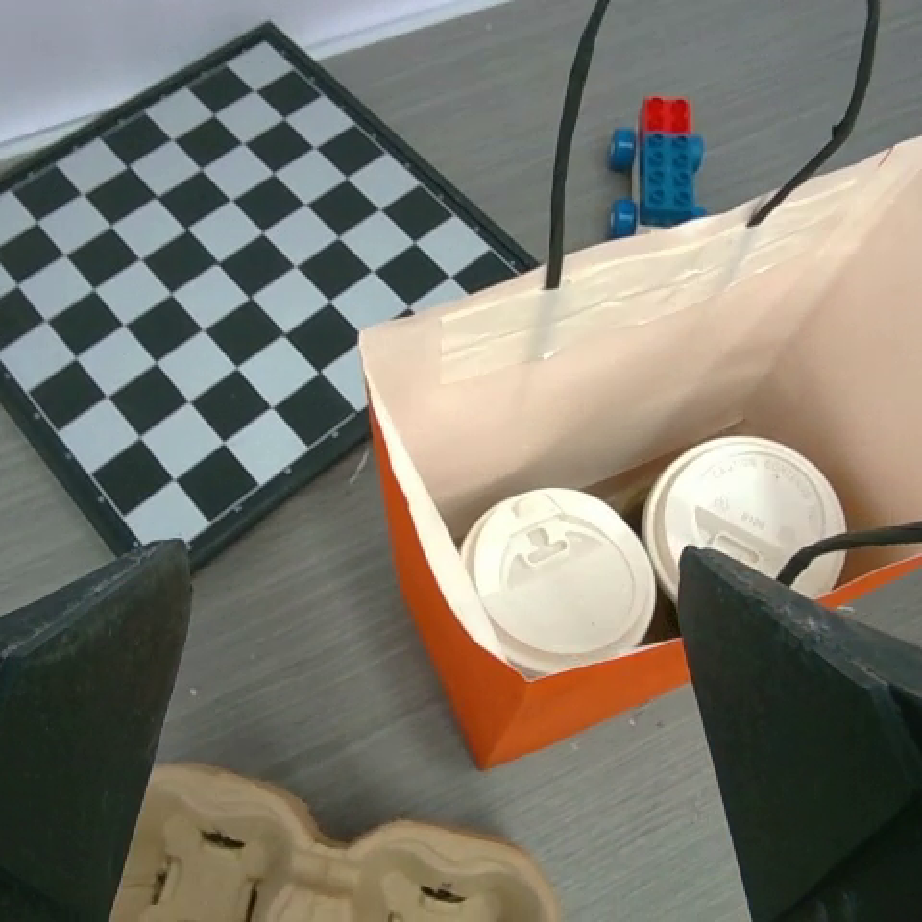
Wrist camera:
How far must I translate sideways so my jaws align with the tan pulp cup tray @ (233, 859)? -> About 9.8 centimeters left.
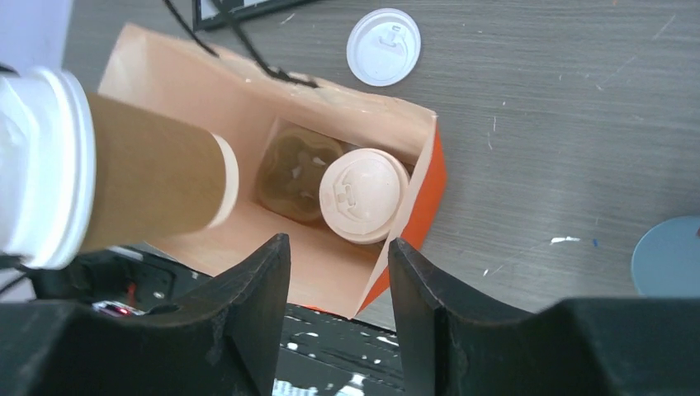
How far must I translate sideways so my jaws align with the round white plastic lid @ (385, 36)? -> About 5.3 centimeters right.
